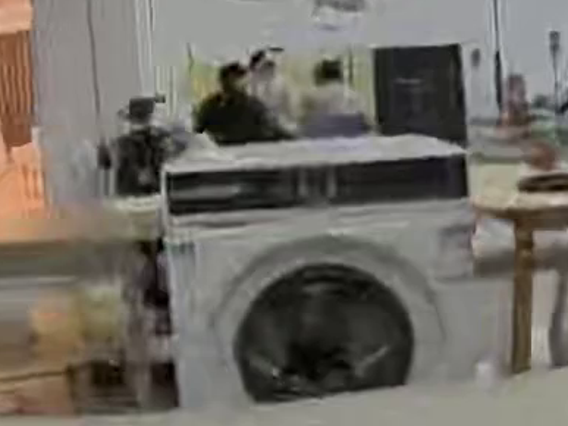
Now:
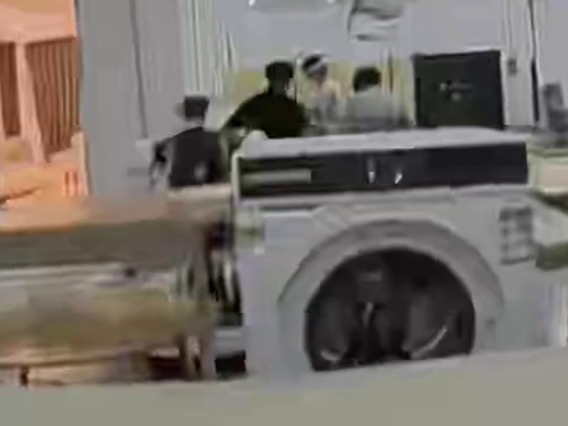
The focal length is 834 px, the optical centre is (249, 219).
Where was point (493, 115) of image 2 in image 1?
[453, 109]
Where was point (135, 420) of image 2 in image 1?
out of view
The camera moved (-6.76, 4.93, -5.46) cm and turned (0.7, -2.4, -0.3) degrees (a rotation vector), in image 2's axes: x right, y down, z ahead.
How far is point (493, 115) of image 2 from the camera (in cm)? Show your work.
Match in image 1: (453, 109)
Lens distortion: too large to triangulate
Depth by eye ~ 811.8 cm
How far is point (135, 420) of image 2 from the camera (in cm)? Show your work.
Match in image 1: out of view, so can't triangulate
Depth by eye ~ 100.2 cm
